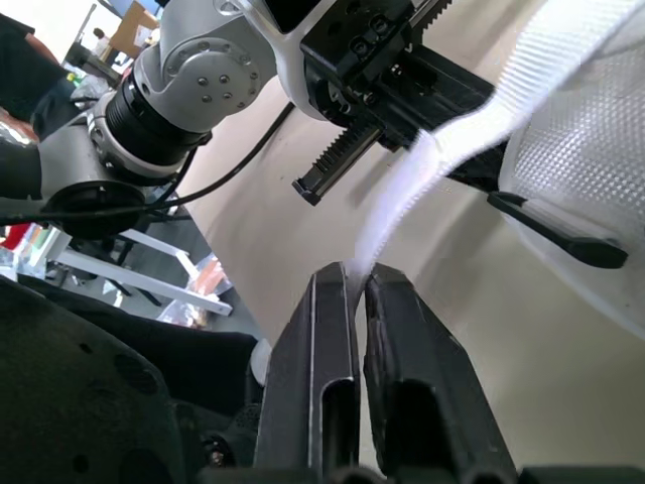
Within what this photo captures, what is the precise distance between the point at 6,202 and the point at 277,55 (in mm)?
199

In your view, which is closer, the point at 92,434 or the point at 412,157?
the point at 412,157

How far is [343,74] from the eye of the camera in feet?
0.447

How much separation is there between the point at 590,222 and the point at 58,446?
0.613 feet

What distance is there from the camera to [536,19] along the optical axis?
0.084 metres

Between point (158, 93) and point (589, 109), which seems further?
point (158, 93)

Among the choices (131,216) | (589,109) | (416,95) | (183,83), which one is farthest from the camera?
(131,216)

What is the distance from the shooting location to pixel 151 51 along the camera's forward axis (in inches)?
8.22

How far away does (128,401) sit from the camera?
0.186 metres

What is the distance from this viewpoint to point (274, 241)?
0.259m

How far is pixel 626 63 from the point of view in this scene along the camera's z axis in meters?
0.077

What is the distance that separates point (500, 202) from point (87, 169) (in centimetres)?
25.0

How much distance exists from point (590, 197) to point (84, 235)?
0.969 ft

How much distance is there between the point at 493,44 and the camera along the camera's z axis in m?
0.198

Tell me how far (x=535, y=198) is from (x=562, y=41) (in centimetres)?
3.3

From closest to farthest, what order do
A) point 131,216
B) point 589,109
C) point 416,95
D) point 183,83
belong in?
point 589,109 < point 416,95 < point 183,83 < point 131,216

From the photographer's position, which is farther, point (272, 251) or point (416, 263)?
point (272, 251)

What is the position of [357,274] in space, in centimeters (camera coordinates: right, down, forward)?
(0.7, 0.7, 9.0)

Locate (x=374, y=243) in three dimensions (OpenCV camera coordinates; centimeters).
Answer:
(1.1, 0.0, 9.1)

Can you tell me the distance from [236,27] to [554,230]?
164 mm

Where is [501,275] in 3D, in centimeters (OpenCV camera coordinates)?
(6.7, 1.2, 14.8)

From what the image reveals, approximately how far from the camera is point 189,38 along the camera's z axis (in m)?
0.183

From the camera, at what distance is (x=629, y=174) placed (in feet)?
0.272
